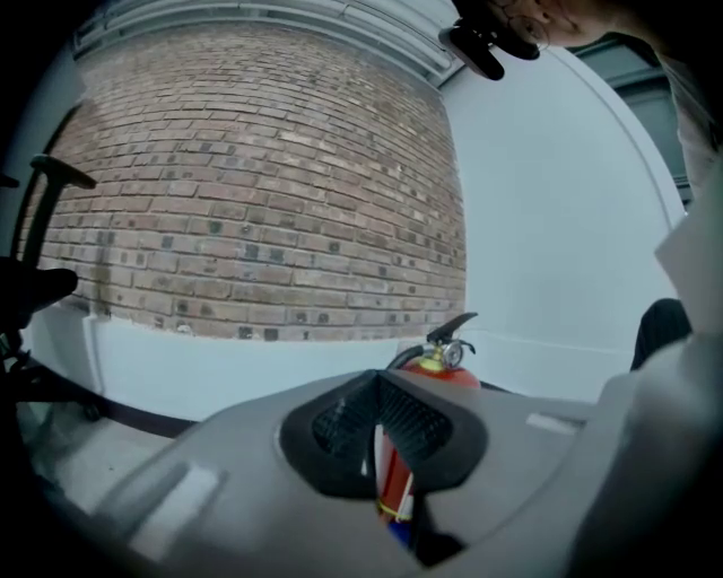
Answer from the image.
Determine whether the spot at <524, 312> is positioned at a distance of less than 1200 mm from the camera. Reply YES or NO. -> YES
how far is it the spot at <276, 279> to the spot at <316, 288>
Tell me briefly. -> Approximately 127 mm.
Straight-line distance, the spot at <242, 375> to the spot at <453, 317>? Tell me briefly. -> Roughly 939 mm in a straight line.
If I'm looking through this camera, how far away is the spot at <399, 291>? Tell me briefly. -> About 675 mm.
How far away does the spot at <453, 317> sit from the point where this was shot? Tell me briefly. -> 842 mm.
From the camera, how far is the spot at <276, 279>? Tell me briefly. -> The depth is 467 mm.
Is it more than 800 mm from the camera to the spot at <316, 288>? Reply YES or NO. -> NO
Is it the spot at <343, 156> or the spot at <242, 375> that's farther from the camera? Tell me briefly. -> Farther: the spot at <343, 156>
